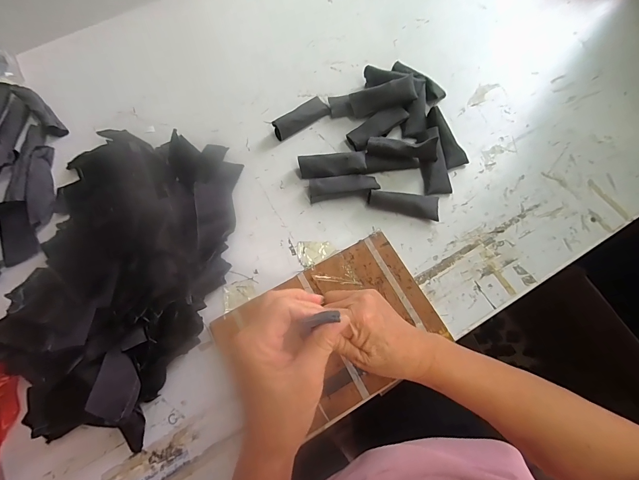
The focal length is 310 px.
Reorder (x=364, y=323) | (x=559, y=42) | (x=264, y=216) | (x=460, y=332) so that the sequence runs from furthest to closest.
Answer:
(x=559, y=42)
(x=264, y=216)
(x=460, y=332)
(x=364, y=323)

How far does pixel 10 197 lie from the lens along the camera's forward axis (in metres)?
0.485

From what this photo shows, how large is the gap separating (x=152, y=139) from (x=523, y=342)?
126.1 centimetres

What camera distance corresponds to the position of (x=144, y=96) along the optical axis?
1.908ft

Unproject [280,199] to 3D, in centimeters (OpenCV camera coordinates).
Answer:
(-6.3, -6.5, 49.9)

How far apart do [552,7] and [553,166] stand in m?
0.392

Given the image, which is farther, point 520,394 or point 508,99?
point 508,99

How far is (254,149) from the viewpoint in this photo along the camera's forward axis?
531 mm

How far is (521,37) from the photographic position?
0.611m

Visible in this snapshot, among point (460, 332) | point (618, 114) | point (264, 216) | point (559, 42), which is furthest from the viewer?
point (559, 42)

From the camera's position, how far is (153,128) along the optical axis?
54.7 centimetres

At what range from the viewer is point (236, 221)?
0.483m

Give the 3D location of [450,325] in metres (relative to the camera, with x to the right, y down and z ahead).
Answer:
(0.176, 0.116, 0.429)

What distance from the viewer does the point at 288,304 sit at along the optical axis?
222 millimetres

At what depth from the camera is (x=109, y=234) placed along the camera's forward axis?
1.324 ft

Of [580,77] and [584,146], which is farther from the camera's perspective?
[580,77]

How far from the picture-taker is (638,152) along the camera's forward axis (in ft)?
1.692

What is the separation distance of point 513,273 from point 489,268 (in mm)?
33

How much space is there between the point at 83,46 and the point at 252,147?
0.459 metres

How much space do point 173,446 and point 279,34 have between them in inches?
28.51

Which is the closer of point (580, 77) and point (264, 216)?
point (264, 216)

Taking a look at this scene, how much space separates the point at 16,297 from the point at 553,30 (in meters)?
1.001

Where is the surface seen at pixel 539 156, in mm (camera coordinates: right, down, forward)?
(356, -135, 513)
